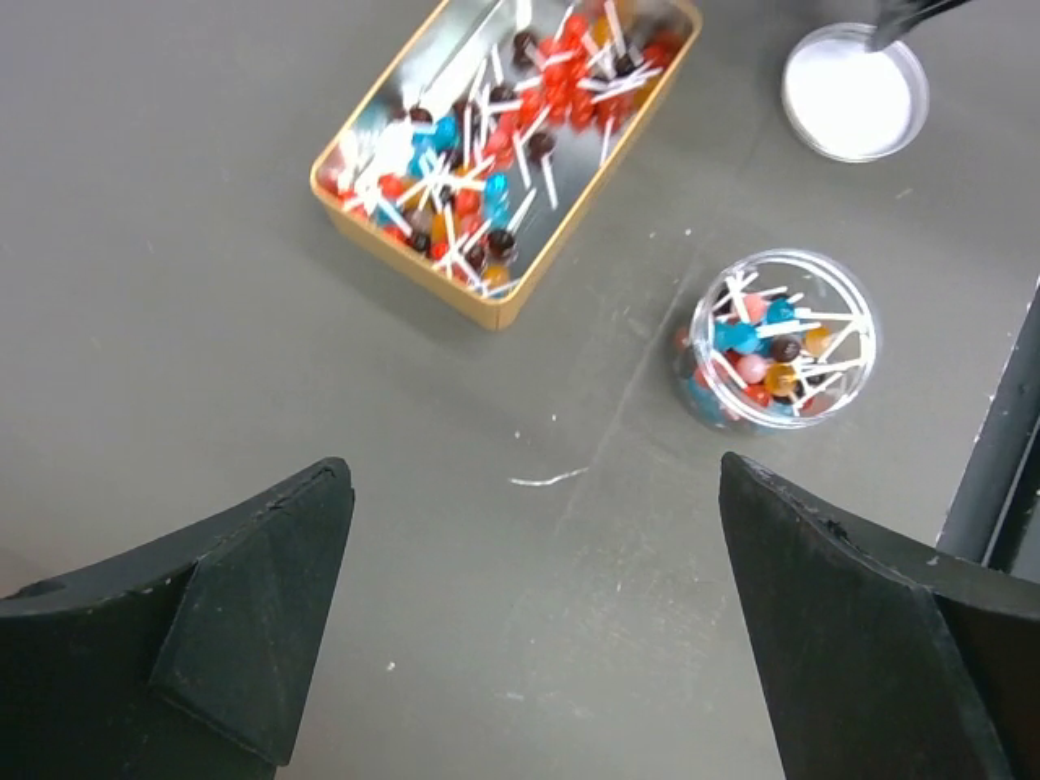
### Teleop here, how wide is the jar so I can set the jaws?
9.7 centimetres.

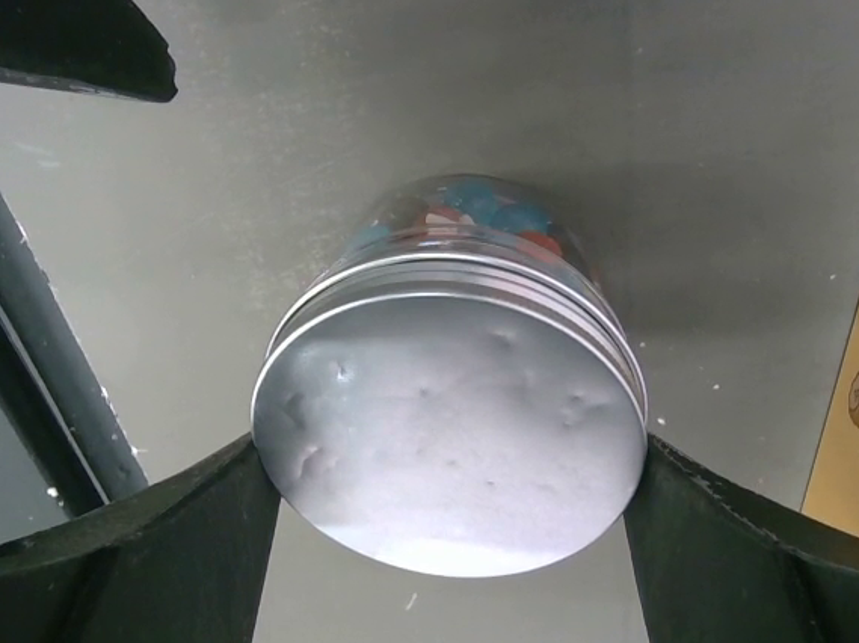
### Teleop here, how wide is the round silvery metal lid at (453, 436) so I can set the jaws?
7.8 centimetres.

